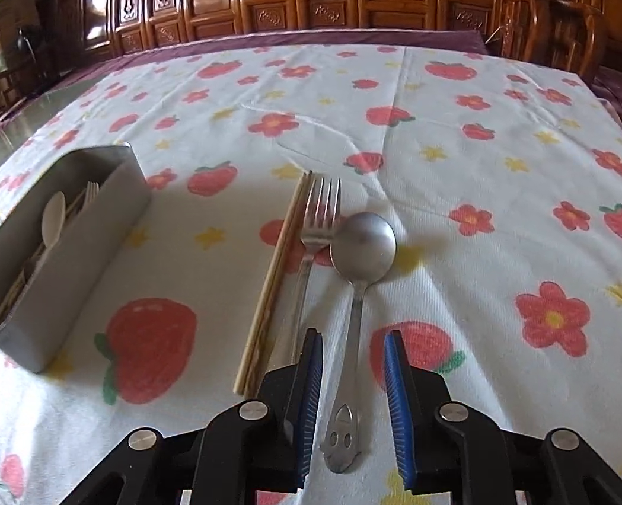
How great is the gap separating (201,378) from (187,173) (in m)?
0.220

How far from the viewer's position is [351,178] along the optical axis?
1.015ft

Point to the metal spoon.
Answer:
[359,280]

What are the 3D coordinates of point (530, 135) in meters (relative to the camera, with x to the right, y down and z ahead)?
(0.239, -0.132, 0.336)

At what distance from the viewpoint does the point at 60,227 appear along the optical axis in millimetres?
285

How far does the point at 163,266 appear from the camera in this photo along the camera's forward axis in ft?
0.875

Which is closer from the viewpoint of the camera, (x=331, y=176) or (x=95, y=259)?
(x=95, y=259)

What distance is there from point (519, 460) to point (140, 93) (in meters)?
0.698

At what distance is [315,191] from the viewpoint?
0.992 ft

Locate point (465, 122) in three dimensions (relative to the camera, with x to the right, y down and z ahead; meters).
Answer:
(0.168, -0.146, 0.361)

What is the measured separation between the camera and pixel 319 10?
109.1cm

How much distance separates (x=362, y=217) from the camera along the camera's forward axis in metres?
0.255

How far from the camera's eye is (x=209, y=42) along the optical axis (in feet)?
3.861

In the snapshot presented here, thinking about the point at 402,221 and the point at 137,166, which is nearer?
the point at 402,221

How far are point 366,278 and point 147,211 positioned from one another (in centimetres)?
21.4

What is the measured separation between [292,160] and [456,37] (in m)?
0.943

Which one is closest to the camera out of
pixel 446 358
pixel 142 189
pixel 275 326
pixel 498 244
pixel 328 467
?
pixel 328 467

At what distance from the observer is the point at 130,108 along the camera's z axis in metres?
0.517
